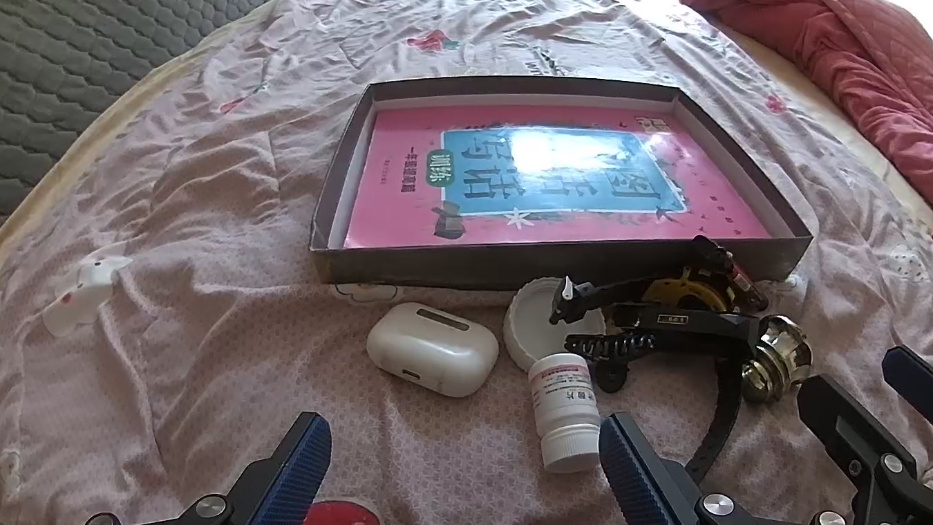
**Question:** If the curved black strap @ [725, 419] had to go to where the brass doorknob @ [777, 367] is, what would the move be in the camera's left/right, up/down and forward/back directions?
[A] 3.4 cm to the left; 2.2 cm down; 0.2 cm forward
[B] 3.4 cm to the right; 2.2 cm up; 0.2 cm forward
[C] 3.4 cm to the right; 2.2 cm down; 0.2 cm forward
[D] 3.4 cm to the left; 2.2 cm up; 0.2 cm forward
**Answer:** B

**Question:** in the frame, does the brass doorknob sit left or right of the white round lid?
[A] right
[B] left
**Answer:** A

**Question:** To end up at the red-striped label, should the brass doorknob be nudged left or right?
[A] right
[B] left
**Answer:** B

**Question:** With the white rounded earbud case @ [432, 348] as the goal, is the required motion of the black toothed hair clip to the left or to the right in the image?
[A] left
[B] right
**Answer:** A

**Question:** To reach the shallow grey cardboard box @ [559, 263], which way would the brass doorknob need to slide across the image, right or left?
[A] left
[B] right
**Answer:** A

**Question:** Compared with the shallow grey cardboard box @ [559, 263], is the brass doorknob down or up in the picture?
[A] up
[B] down
**Answer:** B

